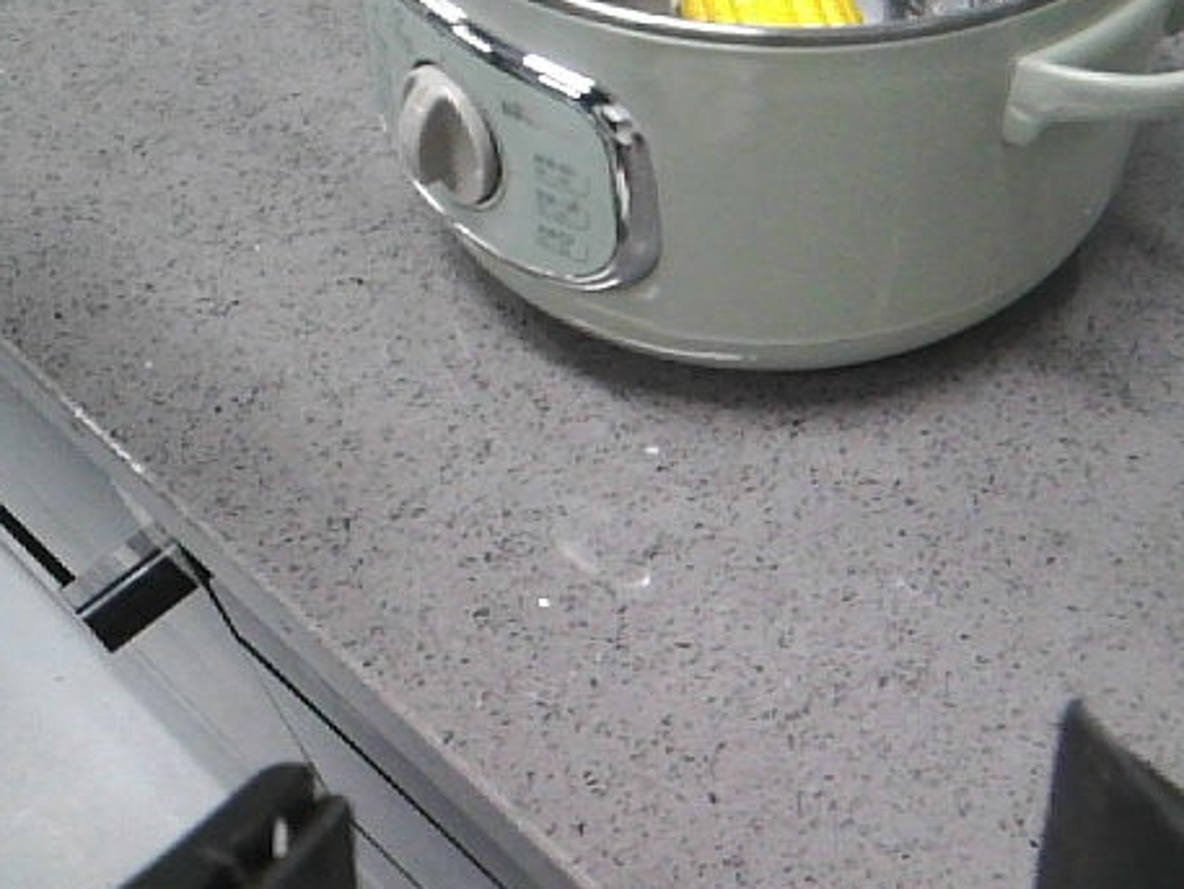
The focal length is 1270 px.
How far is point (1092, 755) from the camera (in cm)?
10.8
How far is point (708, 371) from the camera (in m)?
0.41
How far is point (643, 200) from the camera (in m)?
0.33
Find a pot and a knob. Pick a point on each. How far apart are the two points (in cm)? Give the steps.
Pot: at (729, 195), depth ≈ 32.9 cm
Knob: at (446, 143), depth ≈ 34.9 cm
Gap across the image ≈ 7.8 cm
Depth gap = 34.9 − 32.9 = 2.0 cm
Distance = √(gap across the image² + depth gap²) = √(7.8² + 2.0²) = 8.1 cm
